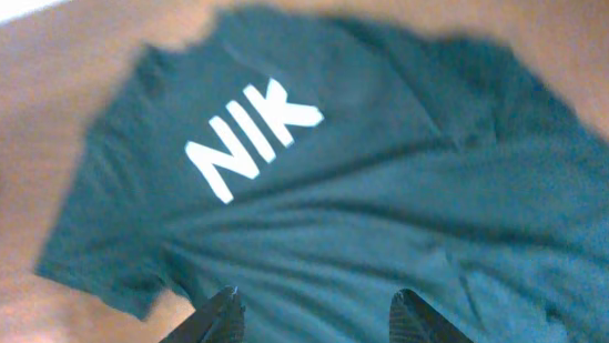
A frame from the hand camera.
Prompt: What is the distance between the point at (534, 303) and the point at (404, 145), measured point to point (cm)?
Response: ~23.1 cm

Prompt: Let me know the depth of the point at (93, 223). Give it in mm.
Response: ~512 mm

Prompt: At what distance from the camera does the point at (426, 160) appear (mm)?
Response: ~426 mm

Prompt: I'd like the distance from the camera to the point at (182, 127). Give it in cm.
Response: ~49.4 cm

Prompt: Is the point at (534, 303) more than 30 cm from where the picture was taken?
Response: Yes

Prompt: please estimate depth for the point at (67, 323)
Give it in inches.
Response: ~20.5 in

